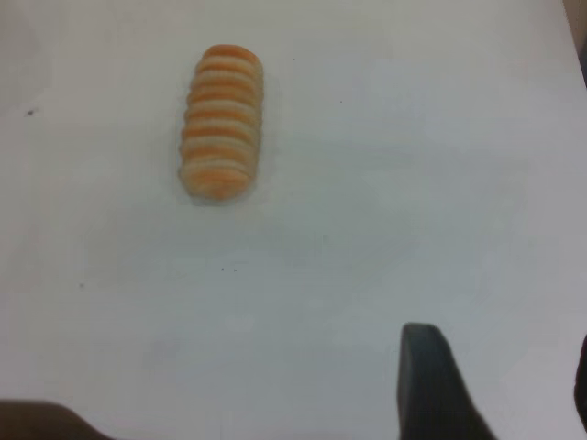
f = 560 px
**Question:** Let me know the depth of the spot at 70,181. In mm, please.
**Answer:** Approx. 473 millimeters

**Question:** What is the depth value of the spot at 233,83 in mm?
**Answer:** Approx. 470 millimeters

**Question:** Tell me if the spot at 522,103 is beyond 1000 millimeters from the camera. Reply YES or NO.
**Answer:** NO

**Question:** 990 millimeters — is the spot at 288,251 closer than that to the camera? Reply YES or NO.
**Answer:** YES

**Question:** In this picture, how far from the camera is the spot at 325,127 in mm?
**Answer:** Approx. 510 millimeters

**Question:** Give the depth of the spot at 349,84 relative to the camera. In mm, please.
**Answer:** Approx. 532 millimeters

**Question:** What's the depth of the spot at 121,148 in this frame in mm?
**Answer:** Approx. 490 millimeters

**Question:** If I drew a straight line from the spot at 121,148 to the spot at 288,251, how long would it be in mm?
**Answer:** Approx. 174 millimeters

